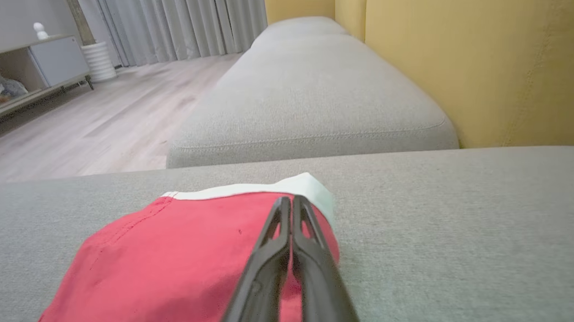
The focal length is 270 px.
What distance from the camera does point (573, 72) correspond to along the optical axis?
35.4 cm

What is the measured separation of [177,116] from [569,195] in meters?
1.731

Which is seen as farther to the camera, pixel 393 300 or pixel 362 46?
pixel 362 46

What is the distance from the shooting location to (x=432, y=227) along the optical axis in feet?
0.669

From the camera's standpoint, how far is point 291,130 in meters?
0.490

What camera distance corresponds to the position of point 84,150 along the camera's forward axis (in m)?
1.397

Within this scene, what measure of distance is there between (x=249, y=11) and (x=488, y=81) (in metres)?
3.330

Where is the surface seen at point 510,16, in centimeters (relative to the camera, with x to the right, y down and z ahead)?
(31.9, -20.8, 39.1)

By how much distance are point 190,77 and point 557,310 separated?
279.3 cm

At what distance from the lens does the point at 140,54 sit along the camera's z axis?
11.454 feet

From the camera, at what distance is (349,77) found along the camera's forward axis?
0.653 meters

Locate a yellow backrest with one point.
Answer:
(485,51)

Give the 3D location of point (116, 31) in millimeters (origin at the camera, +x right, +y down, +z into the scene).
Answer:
(-2051, -1569, 3362)

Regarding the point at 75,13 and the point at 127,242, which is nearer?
the point at 127,242

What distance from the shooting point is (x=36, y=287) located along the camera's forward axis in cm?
19.3

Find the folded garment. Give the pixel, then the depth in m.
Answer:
(172, 271), 0.129 m

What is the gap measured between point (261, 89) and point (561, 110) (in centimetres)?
52.6

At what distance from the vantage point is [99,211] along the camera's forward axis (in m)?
0.277

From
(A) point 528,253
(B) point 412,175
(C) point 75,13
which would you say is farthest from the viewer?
(C) point 75,13
